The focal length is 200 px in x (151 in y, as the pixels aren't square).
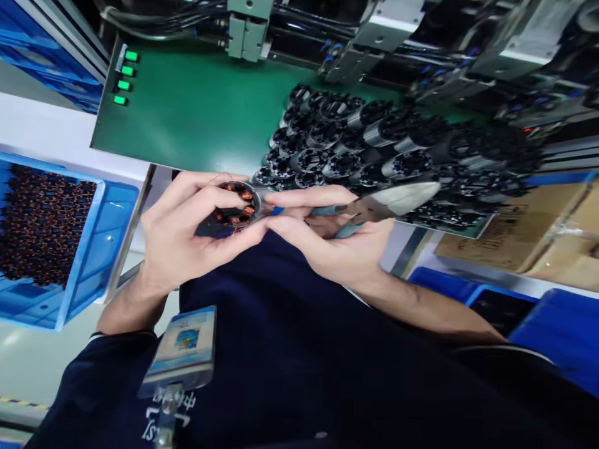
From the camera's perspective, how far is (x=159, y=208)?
0.409ft

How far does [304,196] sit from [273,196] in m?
0.02

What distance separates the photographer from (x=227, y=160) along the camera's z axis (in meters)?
0.42

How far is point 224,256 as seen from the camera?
0.527 feet

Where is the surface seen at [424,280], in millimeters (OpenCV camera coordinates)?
(331, 214, 741)

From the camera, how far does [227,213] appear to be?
0.523 feet

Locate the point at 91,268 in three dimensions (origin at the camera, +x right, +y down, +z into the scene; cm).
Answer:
(-46.3, 13.8, 32.0)

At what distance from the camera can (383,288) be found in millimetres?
235

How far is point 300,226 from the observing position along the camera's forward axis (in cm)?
15.3

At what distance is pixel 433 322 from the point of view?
0.29 meters

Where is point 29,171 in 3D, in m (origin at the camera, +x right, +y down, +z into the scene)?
(-0.638, -0.178, 0.285)

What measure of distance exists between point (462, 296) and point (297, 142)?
63.5 cm

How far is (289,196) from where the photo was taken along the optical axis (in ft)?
0.46

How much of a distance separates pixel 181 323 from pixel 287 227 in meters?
0.21

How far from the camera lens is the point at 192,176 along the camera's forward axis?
0.448ft

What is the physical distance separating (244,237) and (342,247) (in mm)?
75
